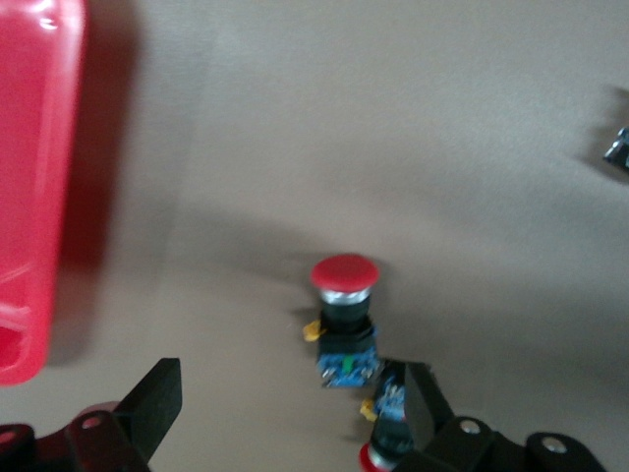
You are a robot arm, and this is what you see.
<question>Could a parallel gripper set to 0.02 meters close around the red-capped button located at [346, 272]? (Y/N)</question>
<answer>N.</answer>
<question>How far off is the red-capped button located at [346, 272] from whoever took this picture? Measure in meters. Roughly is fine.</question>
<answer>About 0.22 meters.</answer>
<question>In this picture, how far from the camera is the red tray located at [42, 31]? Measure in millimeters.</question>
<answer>About 201 millimeters.</answer>
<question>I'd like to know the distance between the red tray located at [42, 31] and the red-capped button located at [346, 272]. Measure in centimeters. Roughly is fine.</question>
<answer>About 21 centimeters.</answer>
